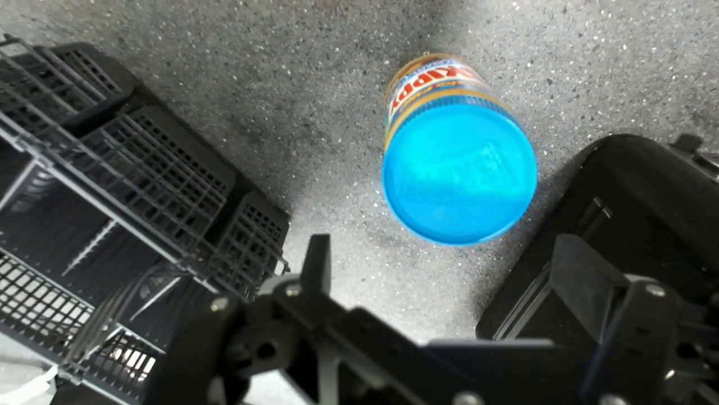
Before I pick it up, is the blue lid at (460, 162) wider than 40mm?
Yes
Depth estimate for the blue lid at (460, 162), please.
Estimated at 7.1in.
